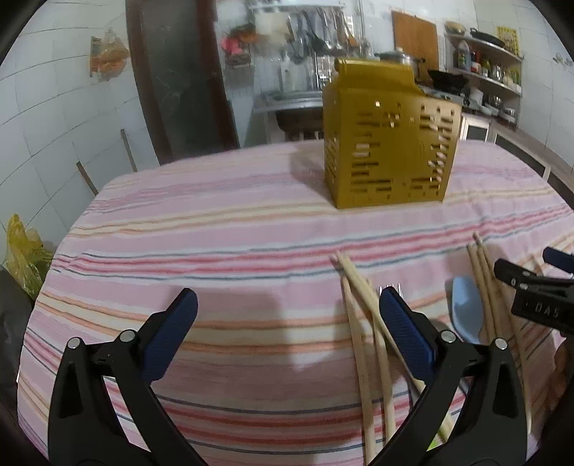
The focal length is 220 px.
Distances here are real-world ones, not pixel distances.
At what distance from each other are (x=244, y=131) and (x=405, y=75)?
1375 mm

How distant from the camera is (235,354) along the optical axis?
0.423ft

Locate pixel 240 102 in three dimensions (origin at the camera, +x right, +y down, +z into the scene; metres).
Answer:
(-0.305, -0.833, 1.280)

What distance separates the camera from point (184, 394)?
0.340ft

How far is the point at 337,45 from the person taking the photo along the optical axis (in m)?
1.001

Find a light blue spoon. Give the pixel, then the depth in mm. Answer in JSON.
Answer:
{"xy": [466, 312], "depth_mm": 119}

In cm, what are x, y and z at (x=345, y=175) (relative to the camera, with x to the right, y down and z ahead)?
(5.9, -5.4, 21.5)

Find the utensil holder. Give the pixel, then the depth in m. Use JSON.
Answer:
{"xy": [389, 140], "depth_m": 0.189}

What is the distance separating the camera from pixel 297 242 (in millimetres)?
205

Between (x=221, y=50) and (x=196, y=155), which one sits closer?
(x=221, y=50)

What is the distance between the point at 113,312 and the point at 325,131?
29.7 cm

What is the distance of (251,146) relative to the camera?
4.874 ft

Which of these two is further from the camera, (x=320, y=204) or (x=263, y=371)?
(x=320, y=204)

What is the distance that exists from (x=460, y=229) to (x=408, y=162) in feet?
0.310

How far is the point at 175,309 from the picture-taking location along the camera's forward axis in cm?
8.3

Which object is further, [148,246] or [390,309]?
[148,246]

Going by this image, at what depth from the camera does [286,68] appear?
1107mm

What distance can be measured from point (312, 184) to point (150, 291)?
0.732 ft

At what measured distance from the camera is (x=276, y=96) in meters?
1.081
